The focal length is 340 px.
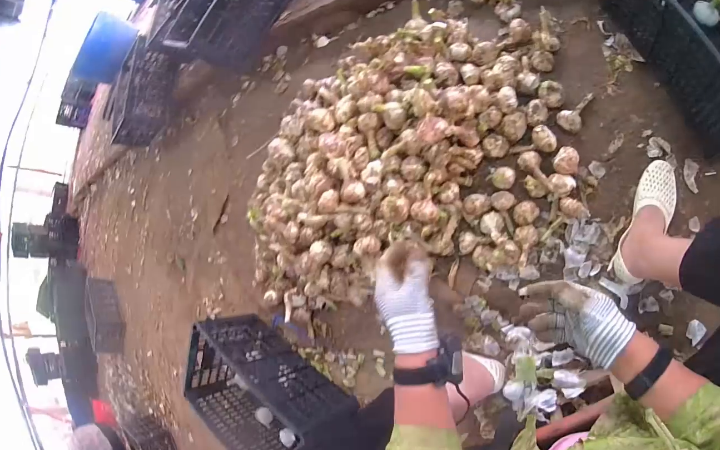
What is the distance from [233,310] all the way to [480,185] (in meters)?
0.86

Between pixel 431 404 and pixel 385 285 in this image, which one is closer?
pixel 431 404

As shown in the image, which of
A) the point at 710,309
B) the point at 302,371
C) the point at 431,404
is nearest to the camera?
the point at 431,404

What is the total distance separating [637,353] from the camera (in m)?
0.25

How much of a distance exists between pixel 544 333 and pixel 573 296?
0.07 meters

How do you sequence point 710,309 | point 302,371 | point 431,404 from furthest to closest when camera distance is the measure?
point 302,371, point 710,309, point 431,404

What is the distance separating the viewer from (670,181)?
0.42 metres

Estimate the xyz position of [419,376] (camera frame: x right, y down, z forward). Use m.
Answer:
(0.063, 0.173, 0.358)

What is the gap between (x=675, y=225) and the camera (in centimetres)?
45.4

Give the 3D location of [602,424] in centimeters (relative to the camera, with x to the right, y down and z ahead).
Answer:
(27.8, 24.5, 27.9)

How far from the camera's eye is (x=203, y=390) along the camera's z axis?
3.006 ft

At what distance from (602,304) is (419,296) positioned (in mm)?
210

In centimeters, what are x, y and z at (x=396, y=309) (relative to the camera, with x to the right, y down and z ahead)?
(4.2, 9.9, 39.0)

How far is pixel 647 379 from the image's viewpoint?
233mm

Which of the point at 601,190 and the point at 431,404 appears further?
the point at 601,190

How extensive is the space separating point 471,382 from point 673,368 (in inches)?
14.99

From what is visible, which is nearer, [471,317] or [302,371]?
[471,317]

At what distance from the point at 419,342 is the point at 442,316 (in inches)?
13.84

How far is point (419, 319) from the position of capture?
0.38m

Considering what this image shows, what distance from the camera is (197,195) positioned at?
3.969 ft

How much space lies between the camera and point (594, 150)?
532 mm

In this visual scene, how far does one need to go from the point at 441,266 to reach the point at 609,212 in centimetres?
36.4

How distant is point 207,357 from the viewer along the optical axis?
0.89 meters
